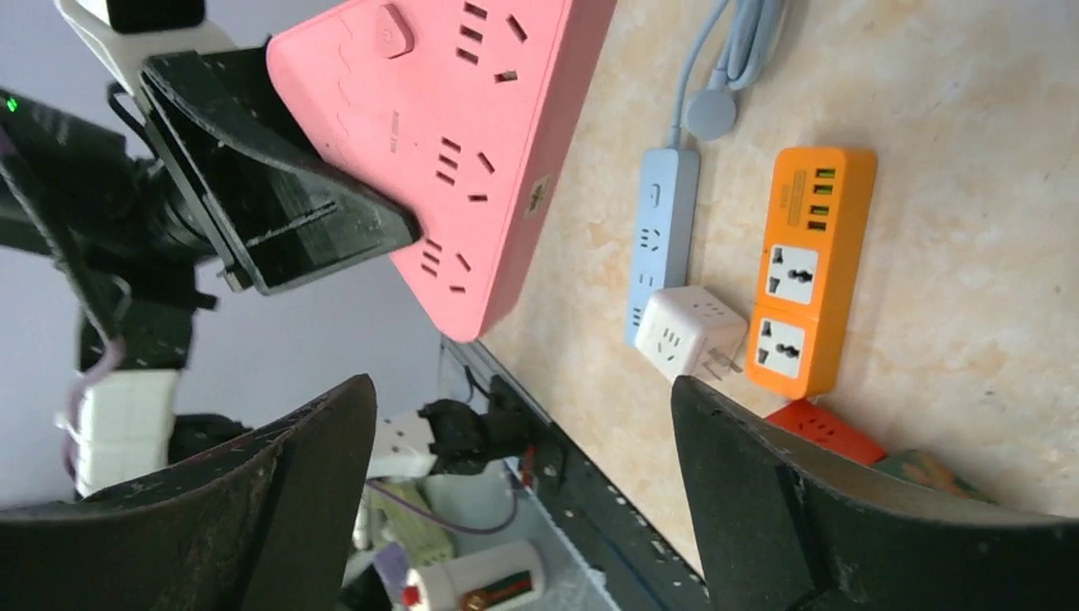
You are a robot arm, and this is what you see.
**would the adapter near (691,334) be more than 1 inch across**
Yes

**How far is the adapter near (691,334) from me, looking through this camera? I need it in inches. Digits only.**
15.5

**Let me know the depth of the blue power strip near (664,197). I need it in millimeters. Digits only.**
445

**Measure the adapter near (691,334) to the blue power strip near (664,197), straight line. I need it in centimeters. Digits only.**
12.0

